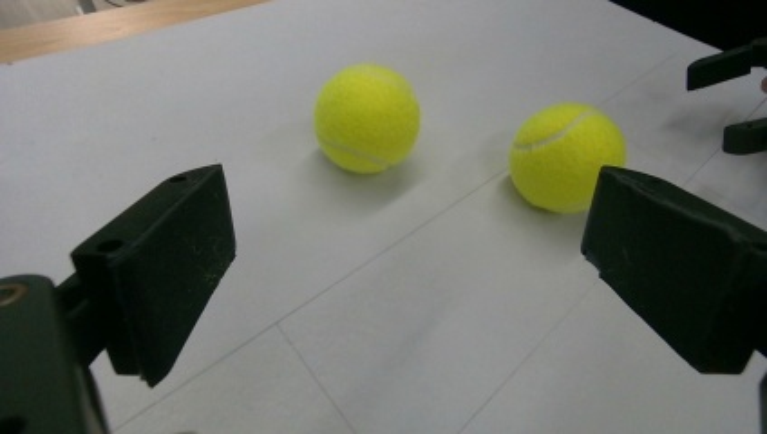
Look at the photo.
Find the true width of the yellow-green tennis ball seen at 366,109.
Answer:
0.061 m
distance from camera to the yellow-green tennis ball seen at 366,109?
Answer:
0.218 m
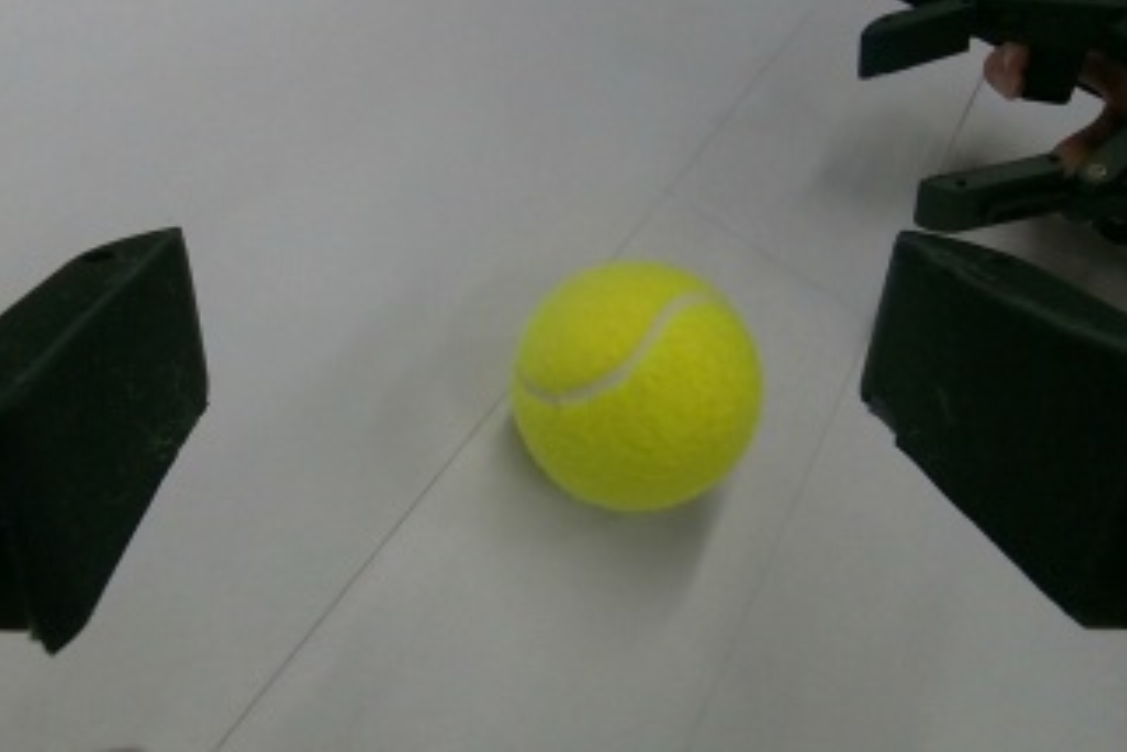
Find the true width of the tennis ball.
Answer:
0.061 m
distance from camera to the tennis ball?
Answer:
0.177 m
